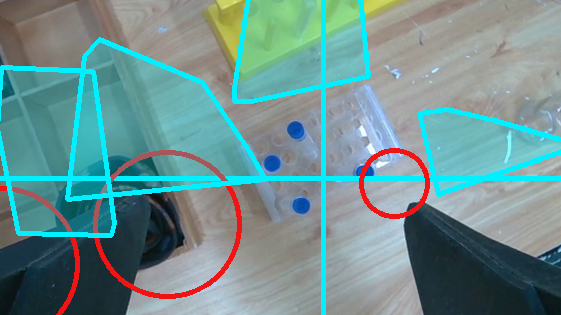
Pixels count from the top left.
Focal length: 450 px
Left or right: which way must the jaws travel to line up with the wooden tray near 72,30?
left
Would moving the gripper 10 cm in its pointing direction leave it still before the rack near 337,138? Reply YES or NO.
YES
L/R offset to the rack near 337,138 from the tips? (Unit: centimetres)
right 5.4 cm
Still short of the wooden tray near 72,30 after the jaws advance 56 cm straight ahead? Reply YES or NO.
NO
